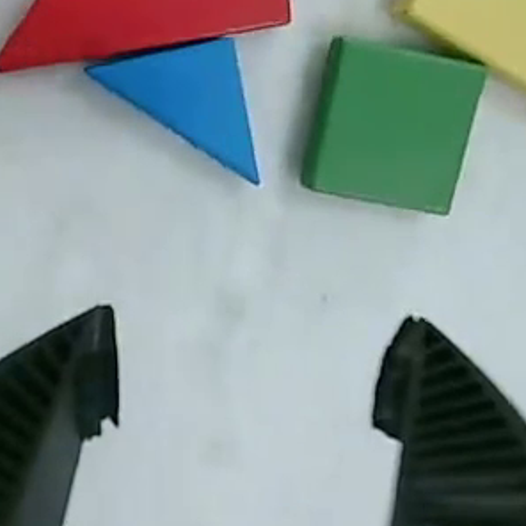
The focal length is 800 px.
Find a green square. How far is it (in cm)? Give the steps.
Position in the image: (395, 118)
Edges: (378, 201), (409, 50)
Size in the image = √((409 - 378)² + (201 - 50)²) = 154 px
Actual size ≈ 3.7 cm
Depth = focal length · actual size / size in the image = 800 · 3.7 / 154 = 19.2 cm
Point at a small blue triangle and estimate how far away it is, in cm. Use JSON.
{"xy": [189, 87], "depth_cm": 18.7}
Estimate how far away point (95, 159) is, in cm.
18.7
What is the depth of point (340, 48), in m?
0.185
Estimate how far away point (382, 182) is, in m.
0.196
